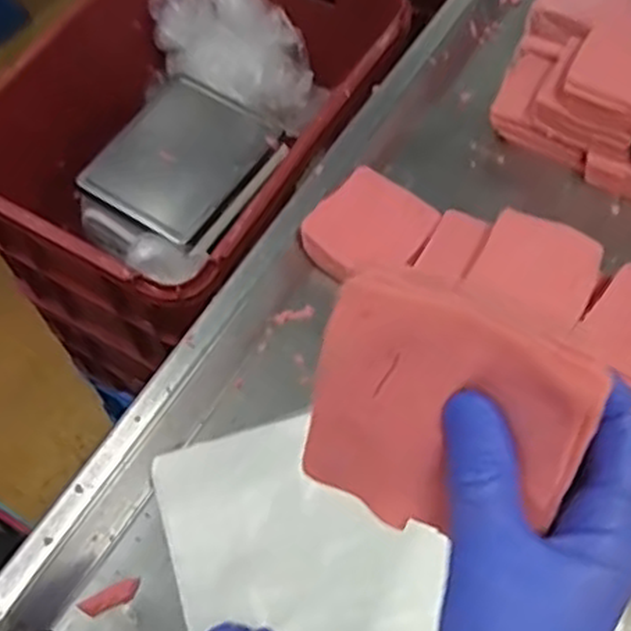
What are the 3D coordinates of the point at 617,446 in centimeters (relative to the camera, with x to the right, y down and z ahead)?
(9.8, 4.3, 25.1)

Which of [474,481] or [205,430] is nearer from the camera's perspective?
[474,481]

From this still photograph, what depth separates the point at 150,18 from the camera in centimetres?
108.0

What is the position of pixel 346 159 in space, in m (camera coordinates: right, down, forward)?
(0.029, -0.142, 0.732)

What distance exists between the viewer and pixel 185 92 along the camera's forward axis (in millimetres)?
1024

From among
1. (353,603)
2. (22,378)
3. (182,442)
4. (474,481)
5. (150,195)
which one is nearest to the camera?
(474,481)

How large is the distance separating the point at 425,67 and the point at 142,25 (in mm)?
464

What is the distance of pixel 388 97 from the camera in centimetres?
78.3

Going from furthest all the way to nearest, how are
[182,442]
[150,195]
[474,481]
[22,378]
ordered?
1. [22,378]
2. [150,195]
3. [182,442]
4. [474,481]

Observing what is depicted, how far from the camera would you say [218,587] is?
0.566 metres

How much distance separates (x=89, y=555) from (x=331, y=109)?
1.827ft

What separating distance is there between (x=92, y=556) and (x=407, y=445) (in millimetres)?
381

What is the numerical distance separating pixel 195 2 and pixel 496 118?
550 millimetres

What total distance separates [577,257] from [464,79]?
0.272 metres

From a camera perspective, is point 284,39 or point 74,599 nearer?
point 74,599

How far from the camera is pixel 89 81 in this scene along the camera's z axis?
1.068 metres

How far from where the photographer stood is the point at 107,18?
104.2 cm

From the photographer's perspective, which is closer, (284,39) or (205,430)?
(205,430)

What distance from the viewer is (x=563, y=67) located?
0.701 meters

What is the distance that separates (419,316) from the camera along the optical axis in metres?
0.255

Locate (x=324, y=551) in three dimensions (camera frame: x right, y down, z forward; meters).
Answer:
(0.007, 0.177, 0.574)

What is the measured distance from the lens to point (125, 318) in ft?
3.038

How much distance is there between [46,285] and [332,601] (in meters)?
0.640
